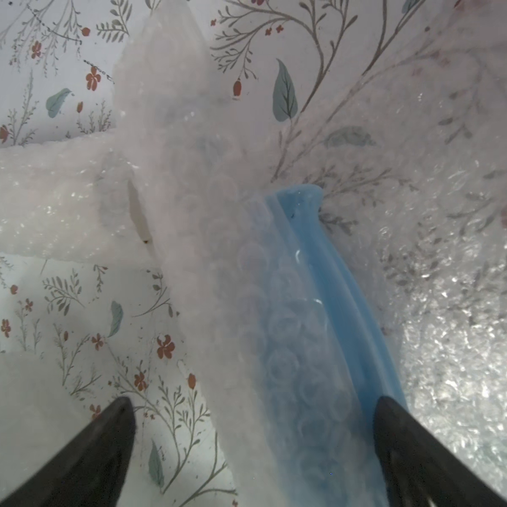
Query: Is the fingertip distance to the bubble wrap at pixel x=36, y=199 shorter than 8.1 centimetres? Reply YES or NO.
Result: NO
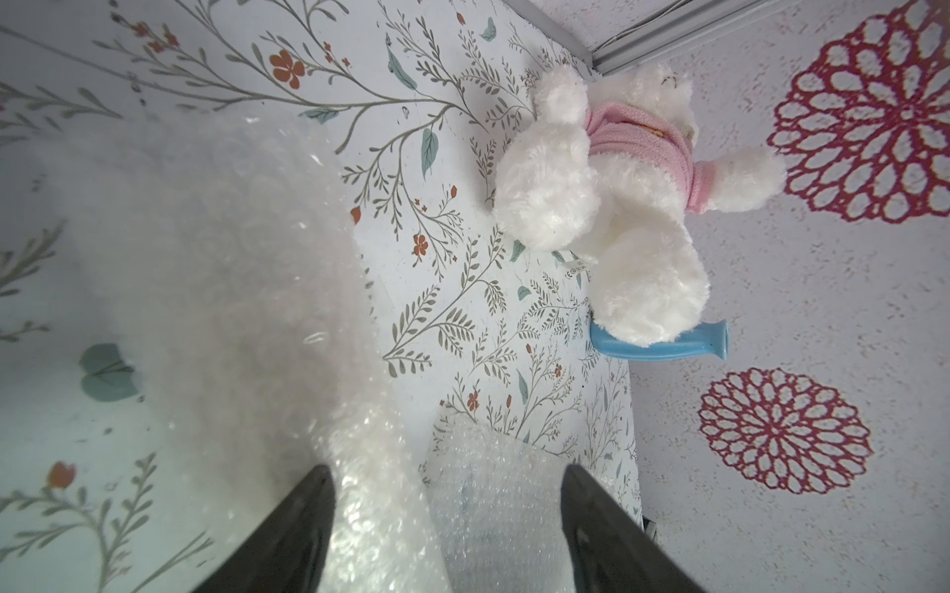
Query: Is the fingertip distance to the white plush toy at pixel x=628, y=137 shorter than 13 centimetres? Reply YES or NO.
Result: NO
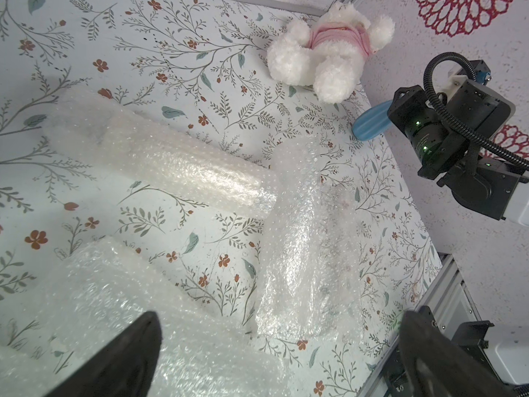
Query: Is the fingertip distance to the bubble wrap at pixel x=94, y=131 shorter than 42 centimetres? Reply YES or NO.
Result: YES
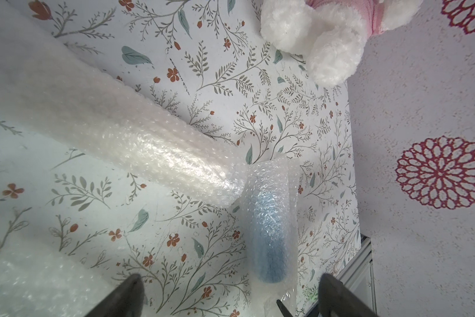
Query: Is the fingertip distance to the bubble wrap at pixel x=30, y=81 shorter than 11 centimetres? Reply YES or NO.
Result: NO
